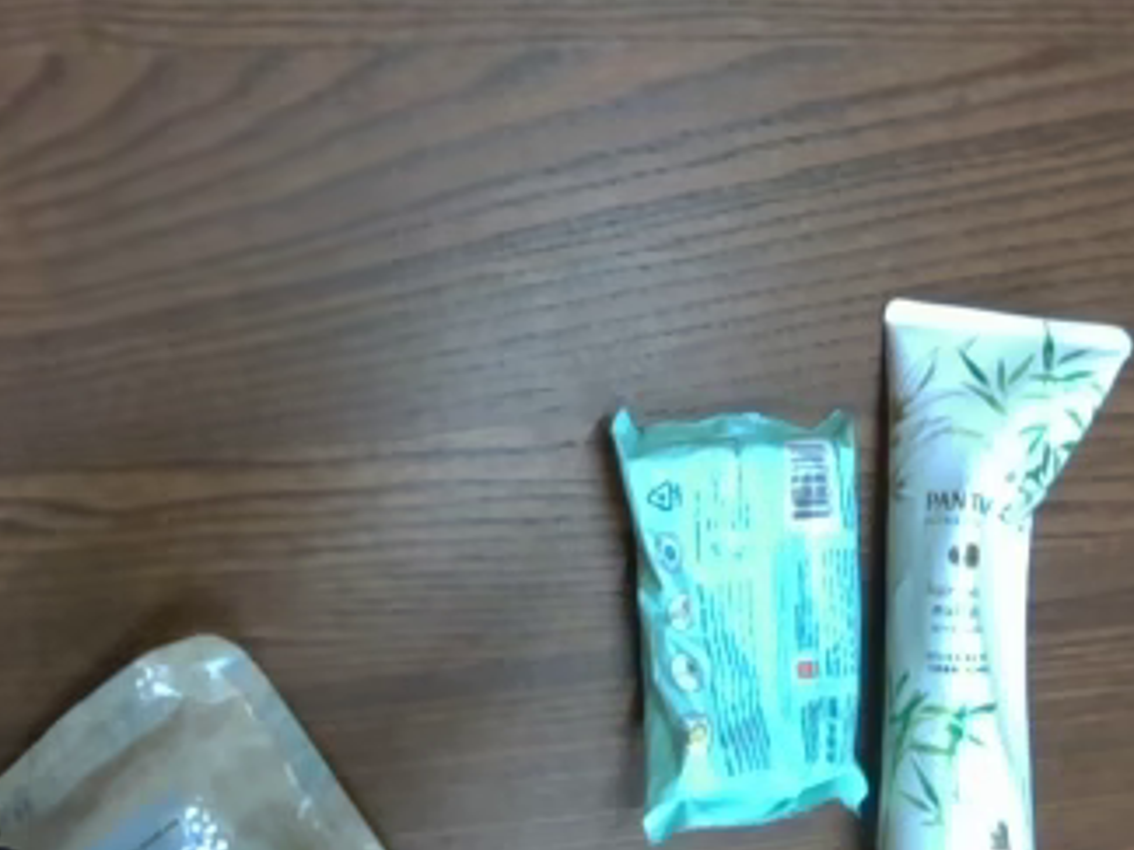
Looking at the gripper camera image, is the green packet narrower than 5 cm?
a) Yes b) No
b
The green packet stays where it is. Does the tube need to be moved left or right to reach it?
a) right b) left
b
